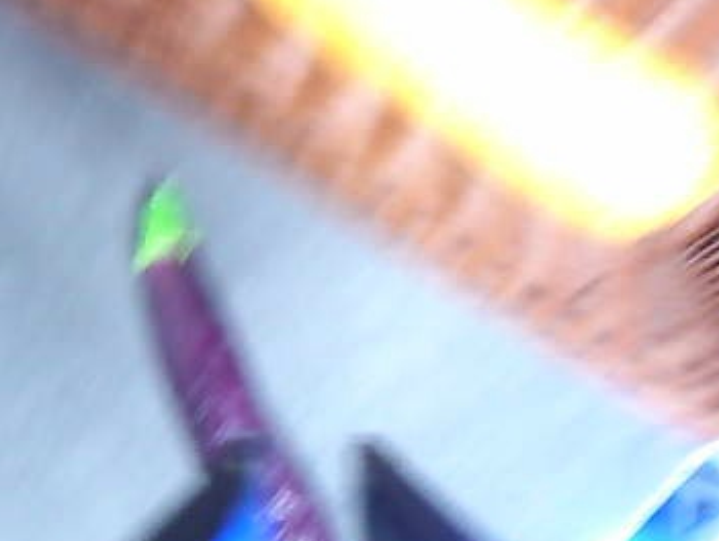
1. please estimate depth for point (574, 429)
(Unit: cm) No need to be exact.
37
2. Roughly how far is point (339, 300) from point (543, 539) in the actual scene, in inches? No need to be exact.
5
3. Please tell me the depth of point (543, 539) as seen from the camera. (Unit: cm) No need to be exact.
37
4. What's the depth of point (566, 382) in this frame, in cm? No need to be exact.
38
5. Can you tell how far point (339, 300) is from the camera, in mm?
373
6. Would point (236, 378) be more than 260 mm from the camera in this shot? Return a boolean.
true
